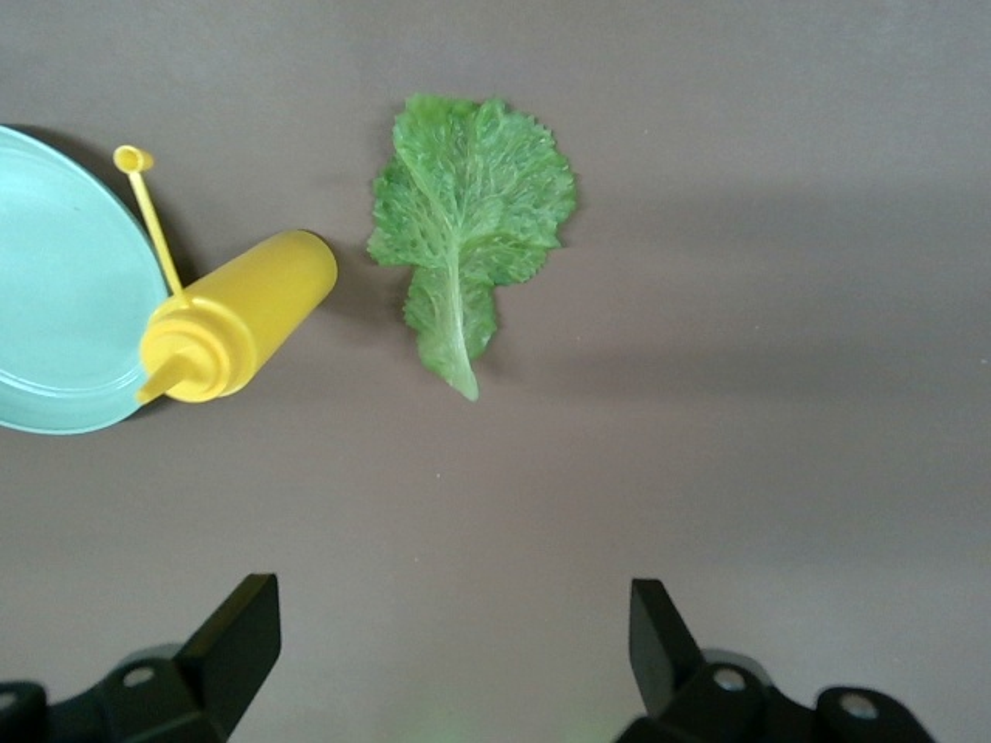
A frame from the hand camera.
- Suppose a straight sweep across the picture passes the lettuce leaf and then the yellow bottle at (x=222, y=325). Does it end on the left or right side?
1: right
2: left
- 2: left
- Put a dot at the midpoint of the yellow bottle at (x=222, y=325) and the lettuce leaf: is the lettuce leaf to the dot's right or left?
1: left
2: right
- 2: right
